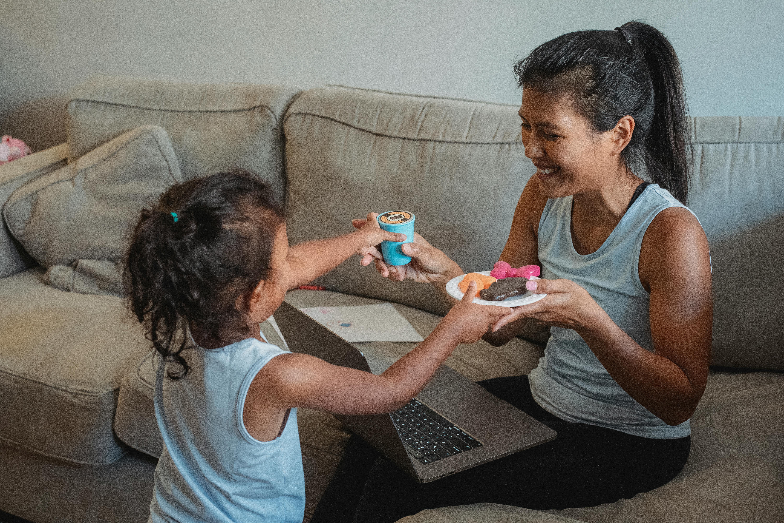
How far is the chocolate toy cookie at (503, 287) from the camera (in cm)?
99.8
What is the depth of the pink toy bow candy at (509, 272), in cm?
108.9
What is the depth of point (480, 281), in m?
1.082
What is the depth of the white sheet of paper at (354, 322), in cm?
173.2
